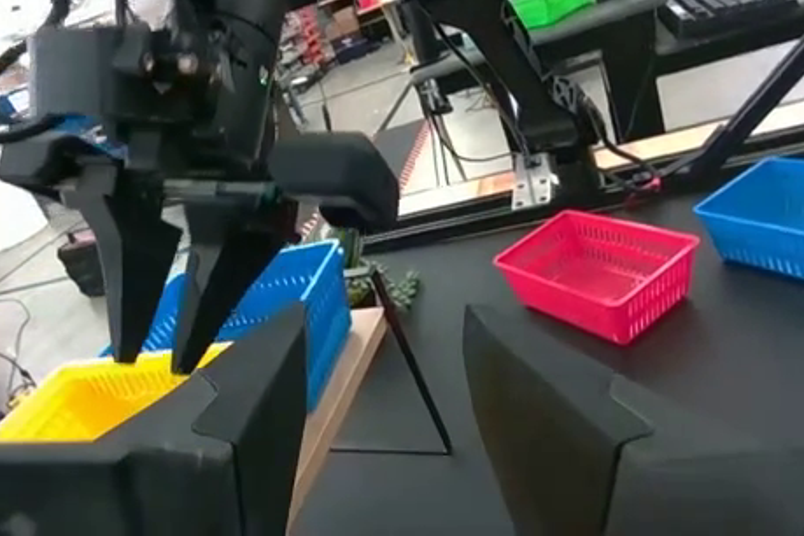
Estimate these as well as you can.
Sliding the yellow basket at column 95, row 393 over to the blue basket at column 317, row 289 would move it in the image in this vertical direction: up.
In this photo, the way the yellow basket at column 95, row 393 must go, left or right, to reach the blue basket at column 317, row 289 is right.
